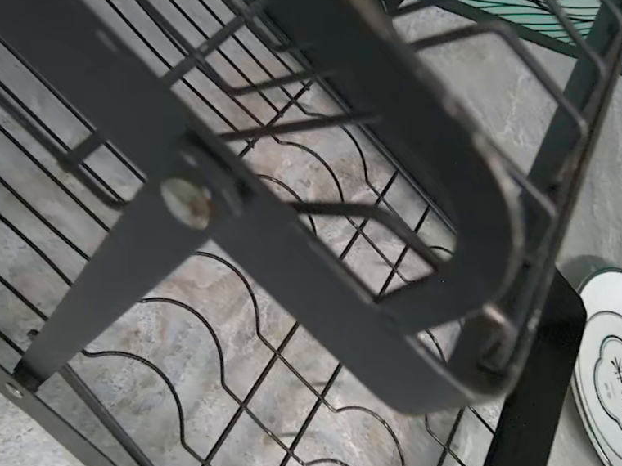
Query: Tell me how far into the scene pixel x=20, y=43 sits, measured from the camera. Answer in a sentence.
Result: From the lens, pixel x=20, y=43 is about 0.08 m away.
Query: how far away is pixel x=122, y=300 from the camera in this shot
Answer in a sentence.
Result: The range from the camera to pixel x=122, y=300 is 0.11 m.
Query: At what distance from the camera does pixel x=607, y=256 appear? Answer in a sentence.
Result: Seen from the camera, pixel x=607, y=256 lies at a depth of 0.56 m.
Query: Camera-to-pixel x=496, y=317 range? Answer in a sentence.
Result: The distance from the camera to pixel x=496, y=317 is 0.09 m.
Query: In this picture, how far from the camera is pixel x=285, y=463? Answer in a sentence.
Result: The distance between the lens and pixel x=285, y=463 is 0.31 m.
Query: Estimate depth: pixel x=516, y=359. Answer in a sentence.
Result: The distance from the camera to pixel x=516, y=359 comes out to 0.09 m.
